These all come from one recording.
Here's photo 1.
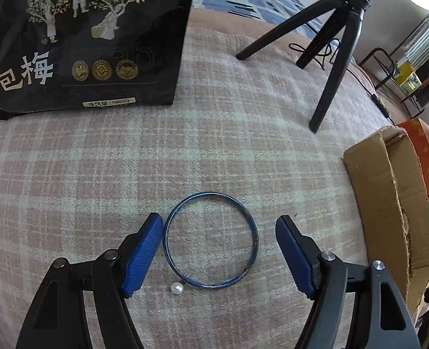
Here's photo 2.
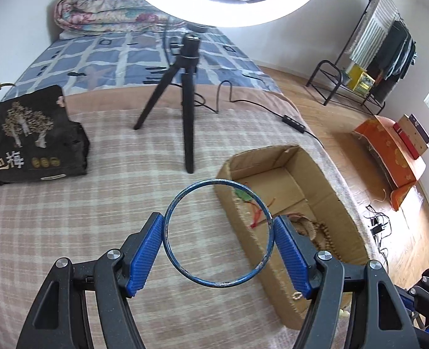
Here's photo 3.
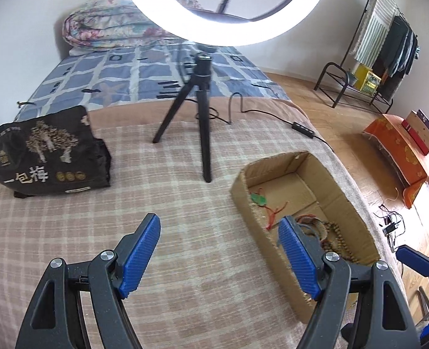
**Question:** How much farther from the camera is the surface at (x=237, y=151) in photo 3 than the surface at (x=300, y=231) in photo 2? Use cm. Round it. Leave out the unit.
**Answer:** 11

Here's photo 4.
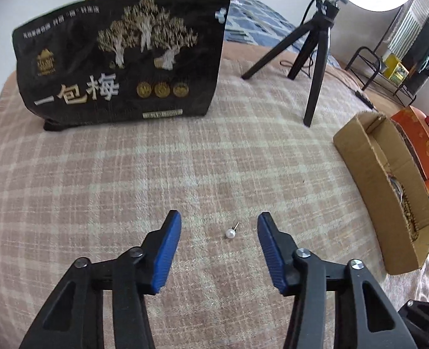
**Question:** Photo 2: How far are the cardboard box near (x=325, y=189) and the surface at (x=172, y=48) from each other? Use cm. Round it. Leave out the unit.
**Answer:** 72

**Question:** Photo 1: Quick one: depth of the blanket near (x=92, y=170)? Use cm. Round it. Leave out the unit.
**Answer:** 12

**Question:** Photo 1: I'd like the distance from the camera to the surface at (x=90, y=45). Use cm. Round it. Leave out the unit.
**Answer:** 9

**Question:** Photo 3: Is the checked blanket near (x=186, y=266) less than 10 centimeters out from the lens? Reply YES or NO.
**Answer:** NO.

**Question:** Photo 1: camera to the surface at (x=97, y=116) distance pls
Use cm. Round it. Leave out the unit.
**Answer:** 14

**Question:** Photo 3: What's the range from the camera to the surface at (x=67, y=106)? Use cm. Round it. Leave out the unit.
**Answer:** 40

